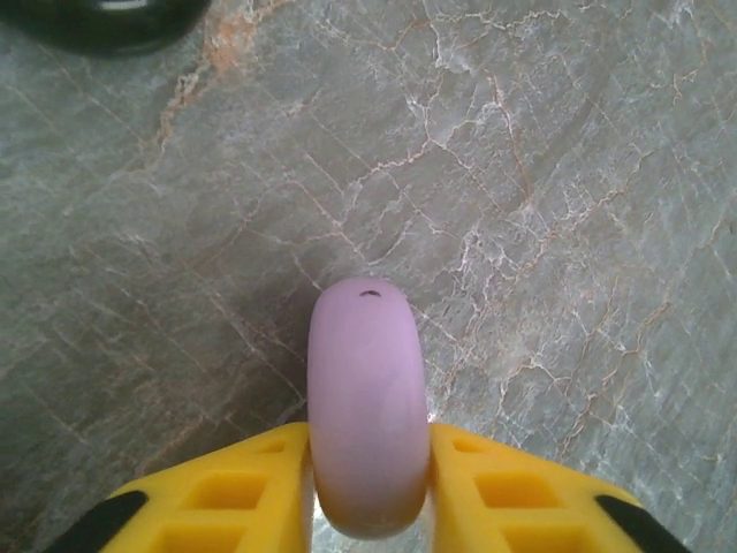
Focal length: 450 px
depth at point x=390, y=322 ... 2.9 inches.
point x=388, y=289 ↔ point x=370, y=80 distance ... 2.7 inches.
farther of point x=22, y=462 and point x=450, y=240 ... Point x=450, y=240.
